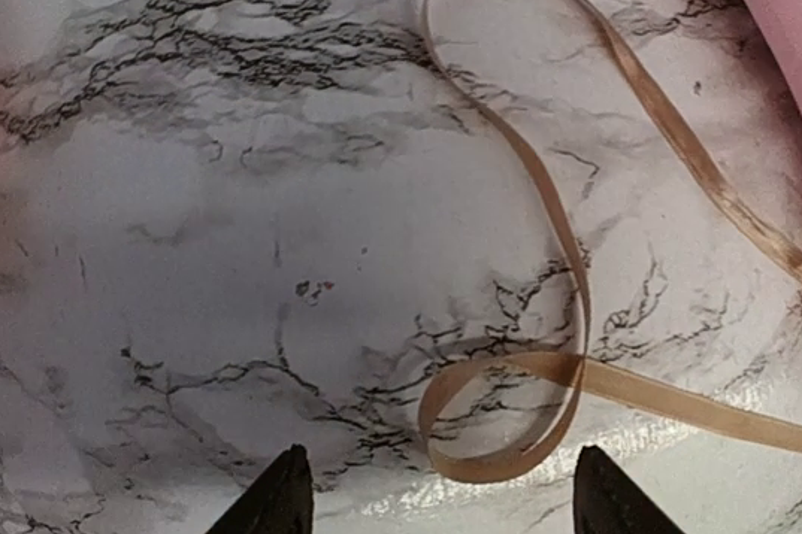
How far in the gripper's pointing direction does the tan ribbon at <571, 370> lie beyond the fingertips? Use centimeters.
around 4.8 cm
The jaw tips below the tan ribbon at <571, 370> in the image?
yes
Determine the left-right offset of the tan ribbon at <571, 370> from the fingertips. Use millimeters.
right: 39 mm
